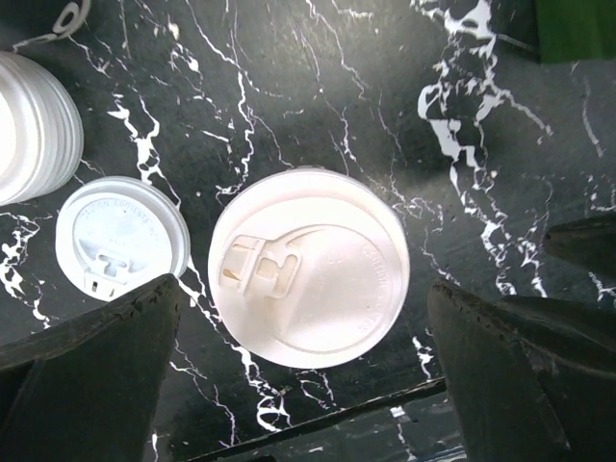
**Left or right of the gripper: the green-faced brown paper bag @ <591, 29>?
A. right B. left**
A

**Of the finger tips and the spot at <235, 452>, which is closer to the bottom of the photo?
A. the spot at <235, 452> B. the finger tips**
A

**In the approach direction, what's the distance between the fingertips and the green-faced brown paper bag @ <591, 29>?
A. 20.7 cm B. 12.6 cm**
B

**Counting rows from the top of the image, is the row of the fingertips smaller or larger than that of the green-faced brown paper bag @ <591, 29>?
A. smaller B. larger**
B

